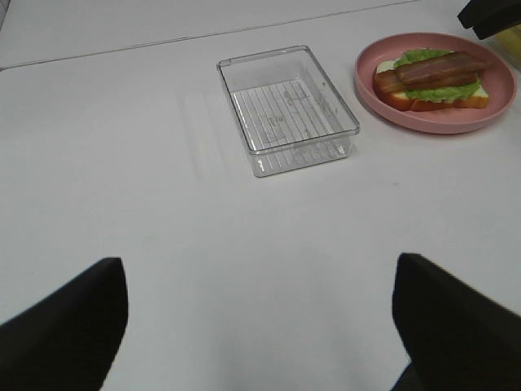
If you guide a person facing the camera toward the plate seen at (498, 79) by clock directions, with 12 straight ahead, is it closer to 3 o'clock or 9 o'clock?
9 o'clock.
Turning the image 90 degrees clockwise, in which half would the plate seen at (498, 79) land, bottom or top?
Bottom.
